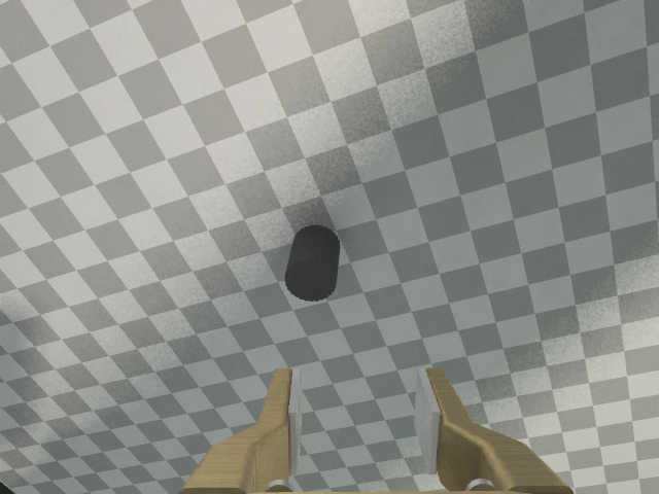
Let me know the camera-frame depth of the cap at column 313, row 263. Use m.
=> 0.176 m
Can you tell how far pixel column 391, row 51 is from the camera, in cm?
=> 15.8 cm
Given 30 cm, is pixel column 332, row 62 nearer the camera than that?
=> yes
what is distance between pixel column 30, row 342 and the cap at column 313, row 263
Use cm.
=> 14.8 cm
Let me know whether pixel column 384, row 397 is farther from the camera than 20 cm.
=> yes
